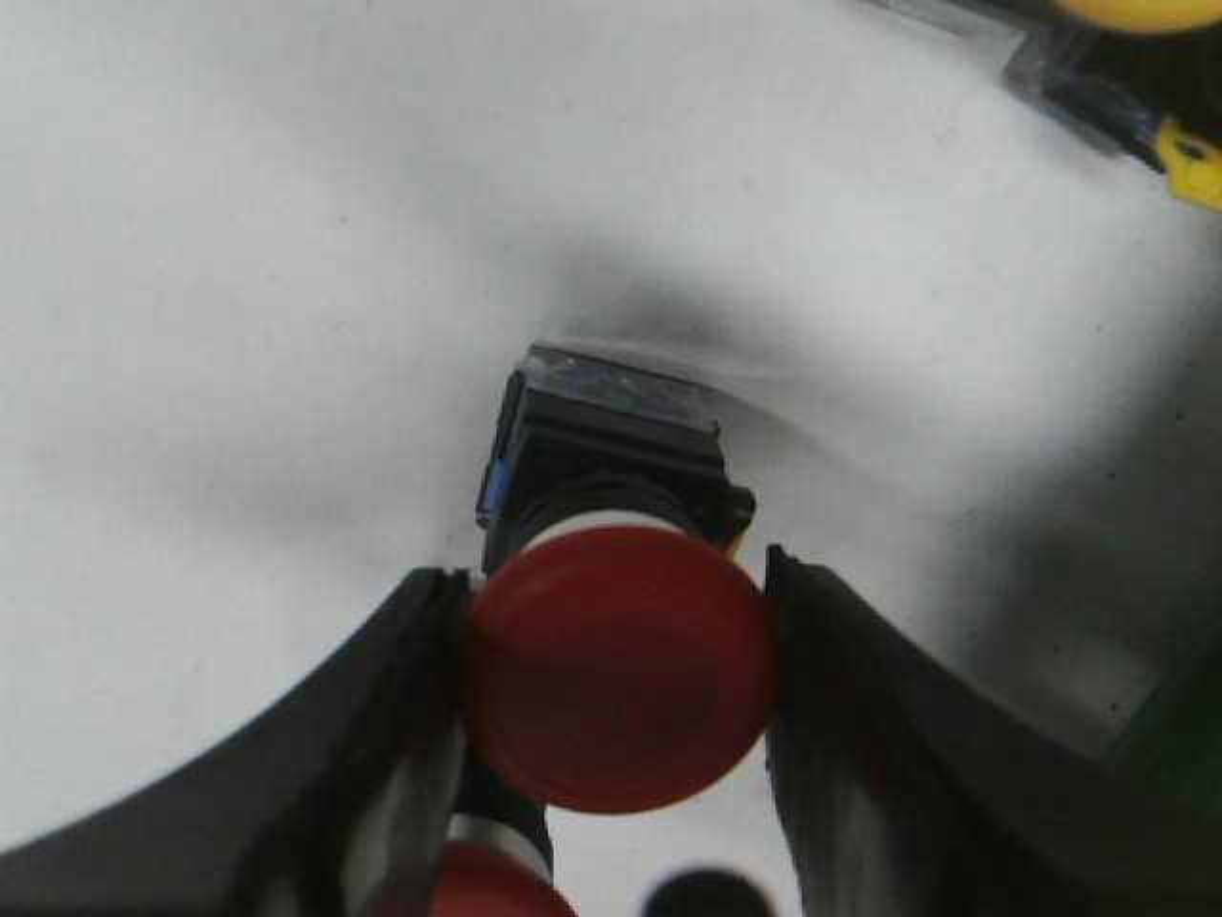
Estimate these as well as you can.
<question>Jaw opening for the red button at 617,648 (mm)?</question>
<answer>38 millimetres</answer>
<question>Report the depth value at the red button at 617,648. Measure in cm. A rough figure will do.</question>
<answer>11 centimetres</answer>
